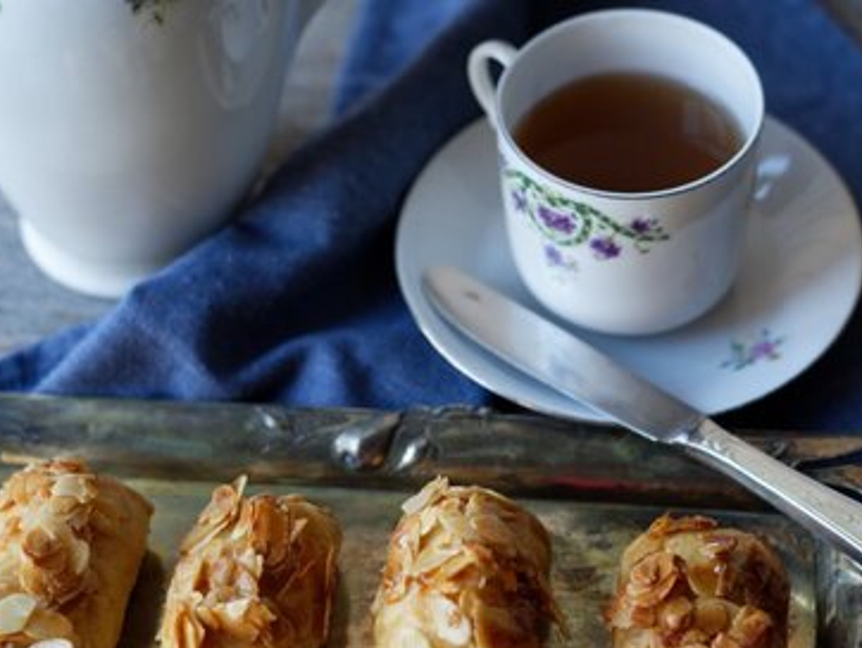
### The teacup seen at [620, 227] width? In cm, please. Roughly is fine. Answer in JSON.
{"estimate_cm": 8}

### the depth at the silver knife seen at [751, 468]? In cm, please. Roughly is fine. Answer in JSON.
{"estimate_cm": 75}

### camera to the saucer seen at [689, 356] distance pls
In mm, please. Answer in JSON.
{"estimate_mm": 809}

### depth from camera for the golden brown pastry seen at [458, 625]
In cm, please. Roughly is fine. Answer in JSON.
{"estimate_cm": 71}

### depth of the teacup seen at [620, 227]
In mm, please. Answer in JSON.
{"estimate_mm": 775}

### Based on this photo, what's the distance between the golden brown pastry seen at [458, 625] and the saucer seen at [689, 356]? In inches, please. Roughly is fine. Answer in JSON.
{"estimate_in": 6}

